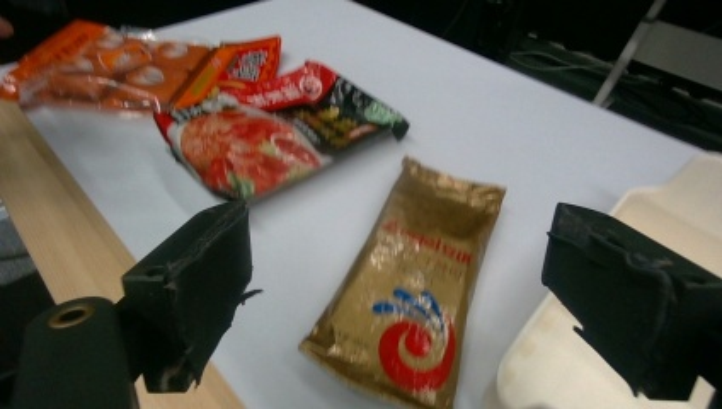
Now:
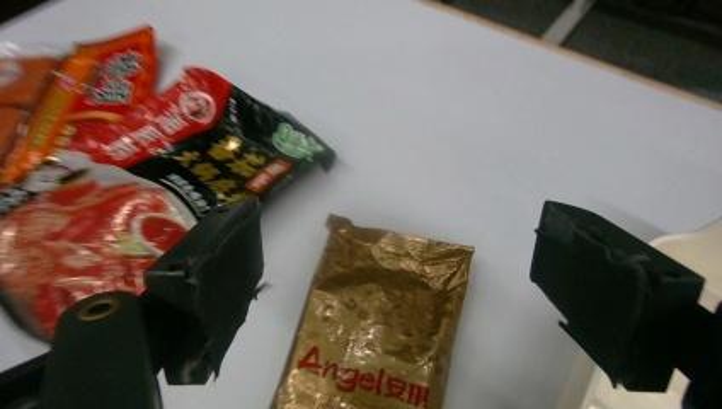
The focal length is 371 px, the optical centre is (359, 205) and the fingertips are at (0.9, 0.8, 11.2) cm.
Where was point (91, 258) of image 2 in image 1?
[246, 149]
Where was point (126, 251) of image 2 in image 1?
[266, 152]
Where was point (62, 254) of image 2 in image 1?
[228, 144]
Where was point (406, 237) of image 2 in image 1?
[456, 180]
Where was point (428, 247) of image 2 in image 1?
[472, 188]
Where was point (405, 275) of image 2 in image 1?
[454, 202]
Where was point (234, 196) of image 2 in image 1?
[336, 140]
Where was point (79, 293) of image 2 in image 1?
[237, 166]
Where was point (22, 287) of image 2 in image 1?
[202, 157]
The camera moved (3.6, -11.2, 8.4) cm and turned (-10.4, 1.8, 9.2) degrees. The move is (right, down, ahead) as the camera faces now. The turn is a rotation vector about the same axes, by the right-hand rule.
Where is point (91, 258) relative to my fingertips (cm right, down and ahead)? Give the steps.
Same point in image 1: (246, 149)
Lens distortion: small
Corrected for the turn = (246, 149) rotated by (10.4, -1.8, -9.2) degrees = (215, 98)
Shift in y = 98 − 258 = -160 px
Pixels from centre = 98 − 205 = -107 px
Depth = (focal length × move down − pixels from centre × move ahead) / shift = (371 × (-11.2) − (-107) × 8.4) / (-160) = (-4155.2 − (-898.8)) / (-160) = -3256.4 / (-160) = 20.4 cm
Right of the camera ≈ -14.9 cm
Down from the camera ≈ 2.9 cm
From the fingertips = (right, down, depth) − fingertips = (-14.9, 2.9, 20.4) − (0.9, 0.8, 11.2) = (-15.8, 2.1, 9.2) cm
Is that point where the fingertips would close? no
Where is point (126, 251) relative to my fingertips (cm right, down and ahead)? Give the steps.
Same point in image 1: (266, 152)
Lens distortion: small
Corrected for the turn = (266, 152) rotated by (10.4, -1.8, -9.2) degrees = (236, 98)
Shift in y = 98 − 251 = -153 px
Pixels from centre = 98 − 205 = -107 px
Depth = (focal length × move down − pixels from centre × move ahead) / shift = (371 × (-11.2) − (-107) × 8.4) / (-153) = (-4155.2 − (-898.8)) / (-153) = -3256.4 / (-153) = 21.3 cm
Right of the camera = (x − centre x) × depth / focal length = (126 − 359) × 21.3 / 371 = -13.4 cm
Down from the camera = (y − centre y) × depth / focal length = (251 − 205) × 21.3 / 371 = 2.6 cm
From the fingertips = (right, down, depth) − fingertips = (-13.4, 2.6, 21.3) − (0.9, 0.8, 11.2) = (-14.3, 1.8, 10.1) cm
Is that point where the fingertips would close? no
